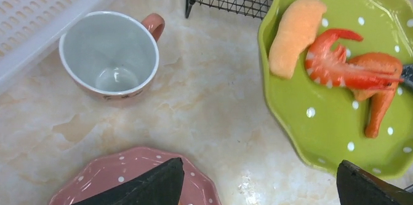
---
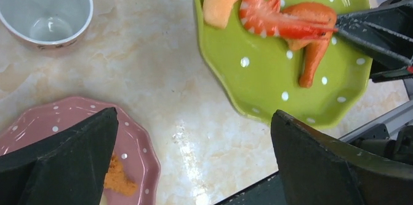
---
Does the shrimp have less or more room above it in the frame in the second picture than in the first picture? less
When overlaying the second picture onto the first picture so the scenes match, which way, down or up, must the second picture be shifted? down
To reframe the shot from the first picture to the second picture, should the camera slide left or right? right
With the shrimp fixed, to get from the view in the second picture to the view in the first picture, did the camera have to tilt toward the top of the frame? yes
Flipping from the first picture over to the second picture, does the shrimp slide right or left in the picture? left
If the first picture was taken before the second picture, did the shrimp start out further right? yes
